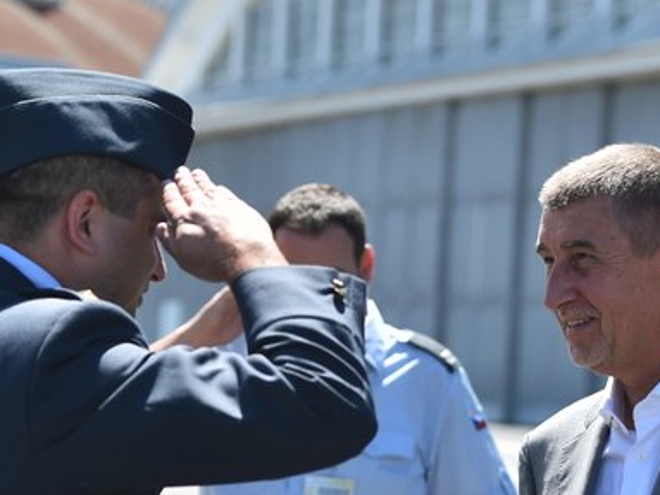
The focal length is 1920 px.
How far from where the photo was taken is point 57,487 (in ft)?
8.62

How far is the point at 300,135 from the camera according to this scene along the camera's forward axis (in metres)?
38.4

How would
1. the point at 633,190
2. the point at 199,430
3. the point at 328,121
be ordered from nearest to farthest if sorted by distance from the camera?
the point at 199,430, the point at 633,190, the point at 328,121

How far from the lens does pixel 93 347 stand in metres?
2.67

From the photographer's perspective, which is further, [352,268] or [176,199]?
[352,268]

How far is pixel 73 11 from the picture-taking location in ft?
203

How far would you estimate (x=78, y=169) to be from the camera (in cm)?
281

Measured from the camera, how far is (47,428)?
8.52 ft

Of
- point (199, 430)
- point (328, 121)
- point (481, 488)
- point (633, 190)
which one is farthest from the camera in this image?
point (328, 121)

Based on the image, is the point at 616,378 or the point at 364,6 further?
the point at 364,6

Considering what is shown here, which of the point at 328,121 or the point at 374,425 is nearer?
the point at 374,425

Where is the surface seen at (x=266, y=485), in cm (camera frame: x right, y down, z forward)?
(-15, 56, 451)

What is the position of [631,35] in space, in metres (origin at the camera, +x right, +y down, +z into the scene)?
(4.90, -3.43, 31.38)

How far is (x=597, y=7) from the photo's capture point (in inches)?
1278

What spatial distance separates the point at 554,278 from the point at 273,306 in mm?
600

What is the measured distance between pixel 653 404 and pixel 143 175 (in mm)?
930

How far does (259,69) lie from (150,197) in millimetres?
38844

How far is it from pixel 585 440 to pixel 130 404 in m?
1.02

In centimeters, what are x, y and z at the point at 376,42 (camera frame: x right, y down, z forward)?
(91, -398, 3767)

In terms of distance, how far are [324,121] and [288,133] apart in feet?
4.60

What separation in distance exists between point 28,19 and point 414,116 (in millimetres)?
25250

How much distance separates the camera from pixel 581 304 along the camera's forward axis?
123 inches

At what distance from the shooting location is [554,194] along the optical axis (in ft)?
10.4
